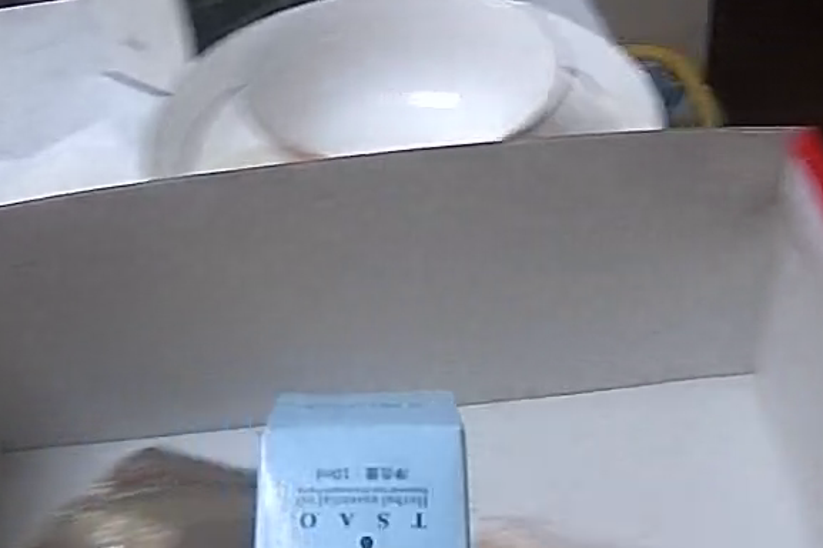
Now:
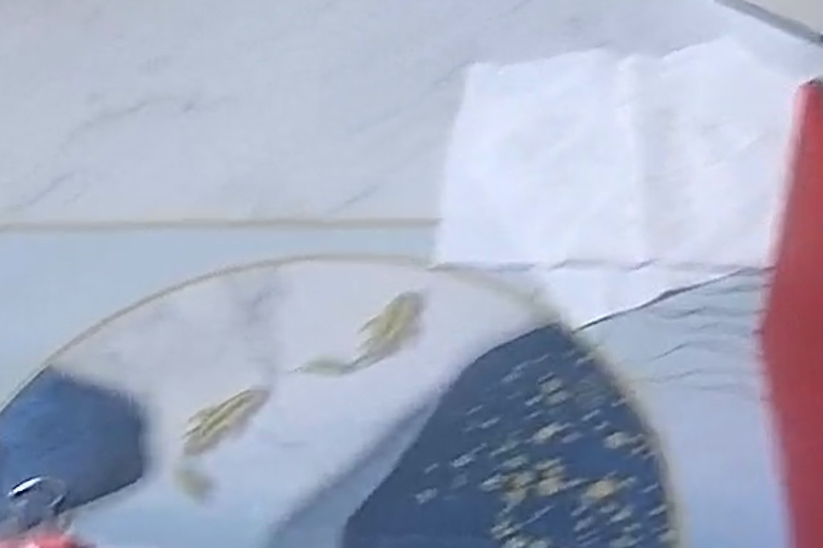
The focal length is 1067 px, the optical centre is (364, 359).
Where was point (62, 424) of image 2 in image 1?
out of view
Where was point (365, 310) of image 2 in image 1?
out of view
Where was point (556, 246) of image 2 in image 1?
out of view
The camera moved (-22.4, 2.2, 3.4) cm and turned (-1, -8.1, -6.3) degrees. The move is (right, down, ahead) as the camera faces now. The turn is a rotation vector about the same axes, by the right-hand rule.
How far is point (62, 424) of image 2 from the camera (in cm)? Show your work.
In image 1: out of view, so can't triangulate
Depth: about 37.6 cm
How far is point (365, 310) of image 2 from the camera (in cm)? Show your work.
In image 1: out of view, so can't triangulate
Depth: about 39.5 cm
